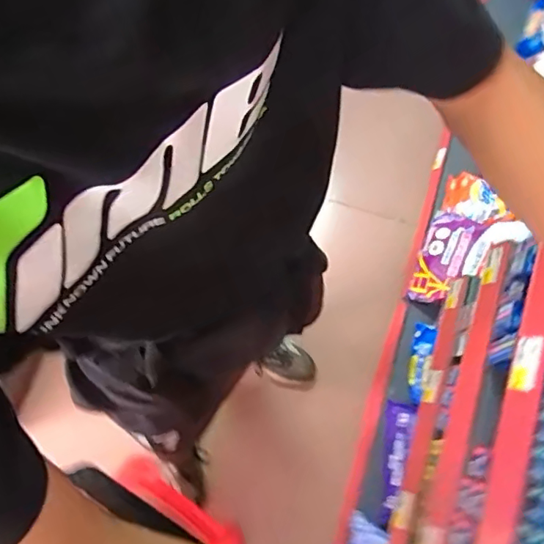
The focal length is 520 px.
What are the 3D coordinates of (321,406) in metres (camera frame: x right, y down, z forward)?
(0.126, 0.342, 1.334)

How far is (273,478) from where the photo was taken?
126.3cm

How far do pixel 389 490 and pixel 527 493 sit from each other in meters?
0.672

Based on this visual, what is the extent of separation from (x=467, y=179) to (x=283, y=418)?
0.778 metres

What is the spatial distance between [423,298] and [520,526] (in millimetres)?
779

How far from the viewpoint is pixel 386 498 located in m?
1.161

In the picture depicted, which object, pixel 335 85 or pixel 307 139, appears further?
pixel 307 139

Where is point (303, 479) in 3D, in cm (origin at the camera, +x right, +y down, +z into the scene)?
(7.6, 49.4, 125.0)

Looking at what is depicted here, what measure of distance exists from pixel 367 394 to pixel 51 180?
1.174 meters

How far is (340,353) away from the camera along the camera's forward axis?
4.487ft

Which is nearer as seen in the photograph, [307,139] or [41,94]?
[41,94]

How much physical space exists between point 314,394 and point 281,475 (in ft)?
0.704

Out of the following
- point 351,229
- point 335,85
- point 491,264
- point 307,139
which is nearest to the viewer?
point 335,85

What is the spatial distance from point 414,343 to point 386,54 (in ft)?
3.350

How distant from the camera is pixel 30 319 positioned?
261mm

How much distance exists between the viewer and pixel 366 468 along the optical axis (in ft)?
4.004

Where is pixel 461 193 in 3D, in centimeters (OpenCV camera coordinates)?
(49.0, -20.2, 135.5)

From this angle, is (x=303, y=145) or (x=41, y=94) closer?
(x=41, y=94)

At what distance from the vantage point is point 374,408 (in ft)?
4.181

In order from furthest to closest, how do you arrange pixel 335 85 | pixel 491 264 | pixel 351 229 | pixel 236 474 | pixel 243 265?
pixel 351 229 > pixel 236 474 > pixel 491 264 > pixel 243 265 > pixel 335 85

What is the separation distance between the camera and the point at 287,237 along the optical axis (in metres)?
0.482

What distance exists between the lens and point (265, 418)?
135.0cm

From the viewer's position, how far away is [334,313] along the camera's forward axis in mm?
1410
